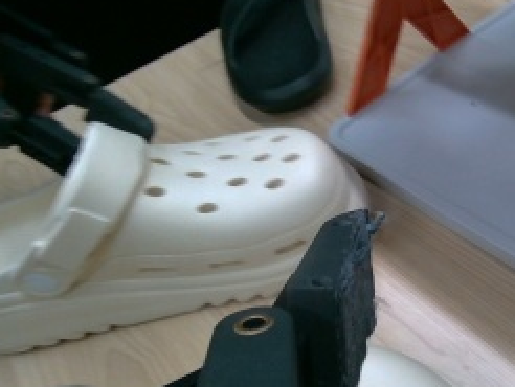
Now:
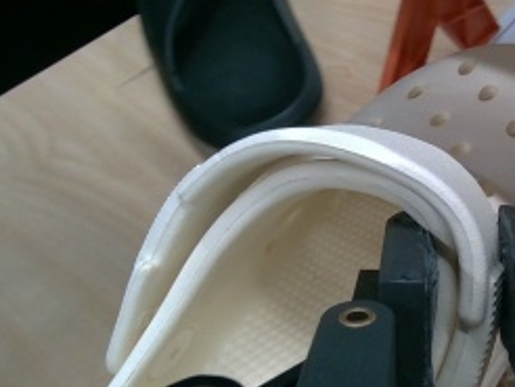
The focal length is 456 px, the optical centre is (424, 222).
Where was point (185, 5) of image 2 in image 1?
[248, 15]
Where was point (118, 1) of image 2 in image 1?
[209, 18]
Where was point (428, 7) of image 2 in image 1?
[395, 6]
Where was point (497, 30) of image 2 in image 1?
[467, 34]
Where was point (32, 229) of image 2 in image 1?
hidden
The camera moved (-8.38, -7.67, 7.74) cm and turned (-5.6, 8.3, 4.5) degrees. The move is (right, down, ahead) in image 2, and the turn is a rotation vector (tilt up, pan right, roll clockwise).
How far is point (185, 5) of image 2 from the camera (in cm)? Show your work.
In image 1: (248, 15)
Lens distortion: small
With the camera's turn undone = (248, 15) rotated by (5.6, -8.3, -4.5) degrees = (135, -41)
Shift in x = 135 - 185 = -50 px
Pixels from centre = 135 - 424 = -289 px
Depth = (focal length * move right - pixels from centre * move ahead) / shift = (456 * (-8.38) - (-289) * 7.74) / (-50) = (-3821.28 - (-2236.86)) / (-50) = -1584.42 / (-50) = 31.7 cm
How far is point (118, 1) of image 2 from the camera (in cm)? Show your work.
In image 1: (209, 18)
Lens distortion: small
With the camera's turn undone = (209, 18) rotated by (5.6, -8.3, -4.5) degrees = (87, -37)
Shift in y = -37 - 1 = -38 px
Pixels from centre = -37 - 222 = -259 px
Depth = (focal length * move down - pixels from centre * move ahead) / shift = (456 * (-7.67) - (-259) * 7.74) / (-38) = (-3497.52 - (-2004.66)) / (-38) = -1492.86 / (-38) = 39.3 cm
